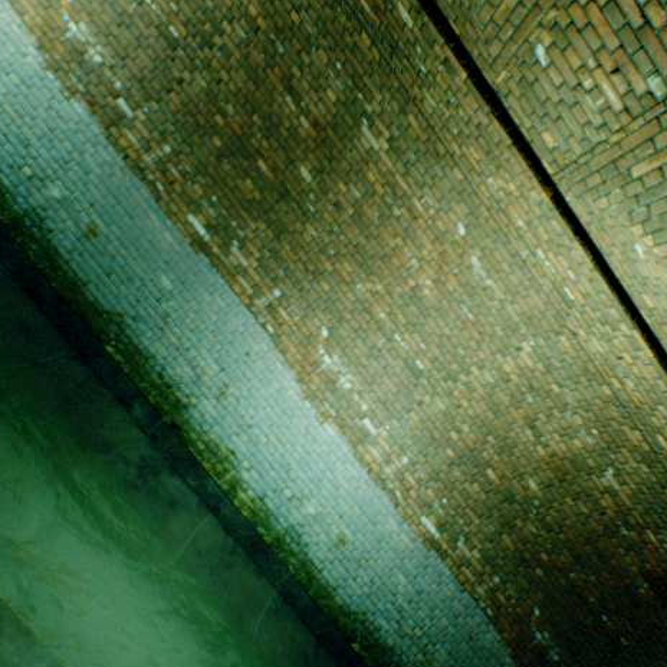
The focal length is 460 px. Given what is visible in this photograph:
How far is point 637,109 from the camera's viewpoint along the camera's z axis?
9.40 feet

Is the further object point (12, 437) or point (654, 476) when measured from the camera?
point (654, 476)

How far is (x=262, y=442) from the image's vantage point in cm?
593

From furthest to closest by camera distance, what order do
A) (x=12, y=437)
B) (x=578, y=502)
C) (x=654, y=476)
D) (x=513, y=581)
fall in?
(x=513, y=581)
(x=578, y=502)
(x=654, y=476)
(x=12, y=437)

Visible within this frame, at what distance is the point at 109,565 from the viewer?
394cm

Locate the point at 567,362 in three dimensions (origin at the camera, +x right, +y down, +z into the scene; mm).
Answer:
(2625, 344, 5010)

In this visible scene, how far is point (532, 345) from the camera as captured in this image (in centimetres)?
521

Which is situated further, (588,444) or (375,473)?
(375,473)

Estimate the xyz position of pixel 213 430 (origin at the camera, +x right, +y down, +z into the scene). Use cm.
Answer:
(-151, 126, 586)

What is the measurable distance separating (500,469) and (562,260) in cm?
316

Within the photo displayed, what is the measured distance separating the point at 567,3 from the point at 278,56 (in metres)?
3.51

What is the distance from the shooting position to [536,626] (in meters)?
6.17

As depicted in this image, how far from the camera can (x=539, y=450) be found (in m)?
5.74

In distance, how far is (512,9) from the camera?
3.15 meters

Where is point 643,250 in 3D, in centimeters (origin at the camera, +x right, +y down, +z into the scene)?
(218, -57, 318)

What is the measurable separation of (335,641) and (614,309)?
17.1 ft

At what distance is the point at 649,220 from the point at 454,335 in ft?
9.45

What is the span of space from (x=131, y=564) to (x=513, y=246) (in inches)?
188

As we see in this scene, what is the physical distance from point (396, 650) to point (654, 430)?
4.39m

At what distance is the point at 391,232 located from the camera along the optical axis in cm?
562

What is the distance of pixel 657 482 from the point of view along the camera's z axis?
195 inches

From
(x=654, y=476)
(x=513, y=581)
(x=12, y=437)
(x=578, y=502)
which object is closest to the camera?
(x=12, y=437)
